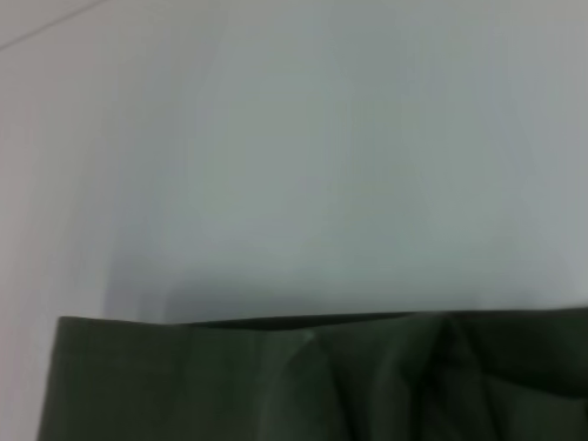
If I'm looking through this camera, how far away is the spot at [5, 302] (cm)?
about 44.3 cm
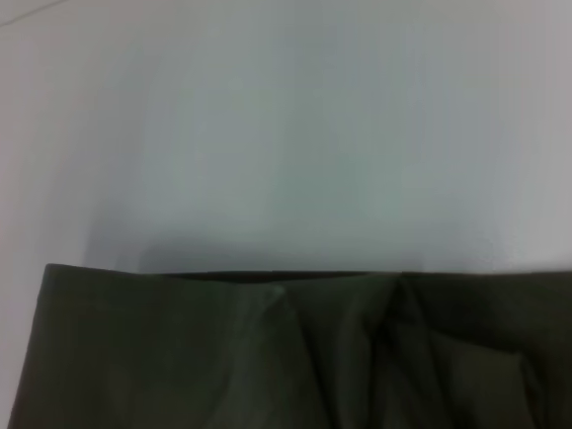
If I'm looking through this camera, how far away is the spot at [330, 263] (cm)?
about 26.6 cm
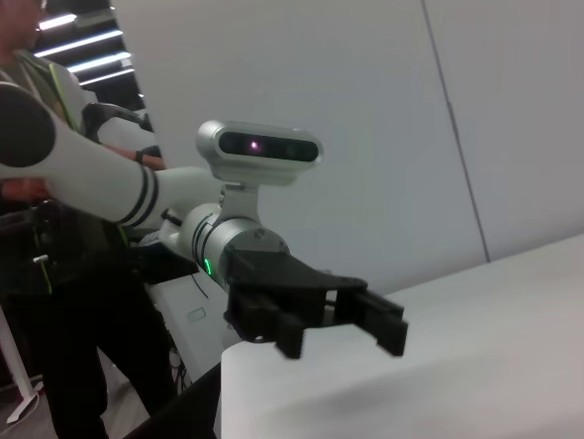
If I'm looking through this camera, how far away is the spot at [540, 69] (cm)?
about 84.0 cm
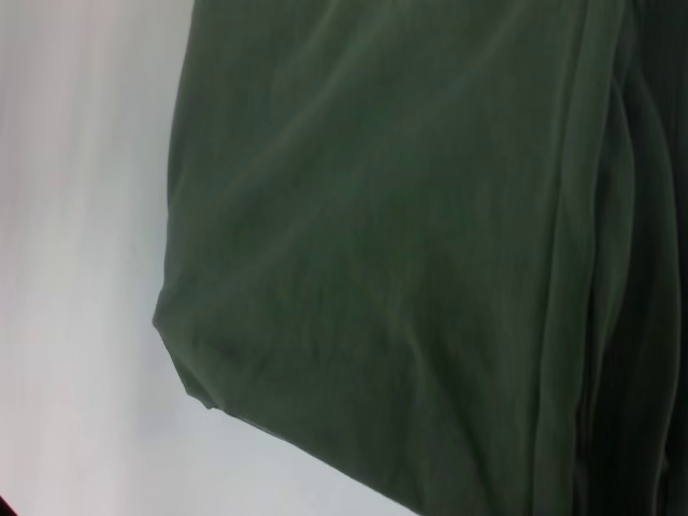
If I'm looking through this camera, how far away is the spot at [658, 211] (cm)?
about 20.7 cm
